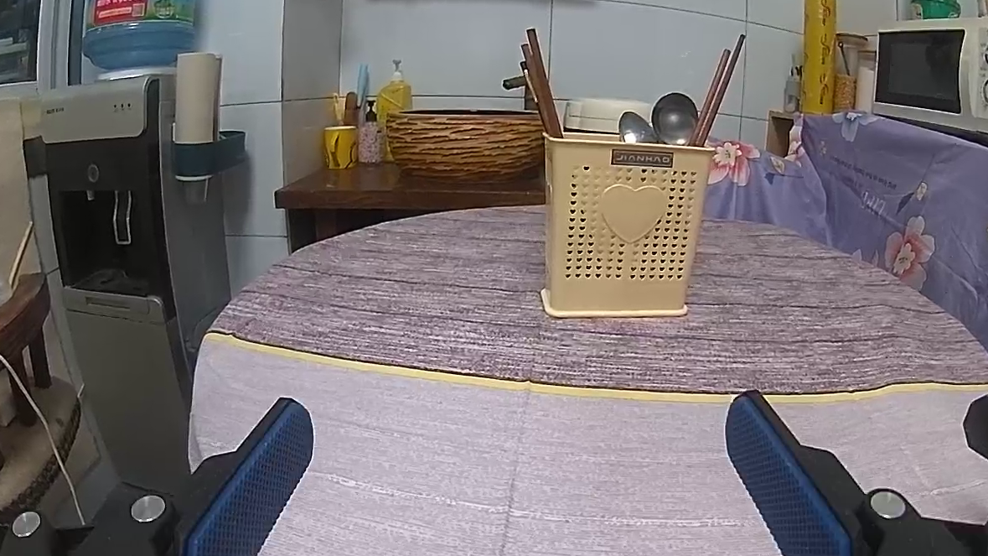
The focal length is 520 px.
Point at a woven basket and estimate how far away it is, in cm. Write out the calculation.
Pixel: (432, 143)
Endpoints: (464, 111), (464, 178)
Span in pixels = 178 - 111 = 67 px
Real span ≈ 13.4 cm
Depth = focal length * real span / span in pixels = 520 * 13.4 / 67 = 104.0 cm
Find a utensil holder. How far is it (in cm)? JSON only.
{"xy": [623, 208], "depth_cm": 42.1}
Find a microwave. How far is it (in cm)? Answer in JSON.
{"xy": [939, 72], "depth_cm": 78.6}
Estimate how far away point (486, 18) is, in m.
1.32
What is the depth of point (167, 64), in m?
0.81
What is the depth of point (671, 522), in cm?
22.1
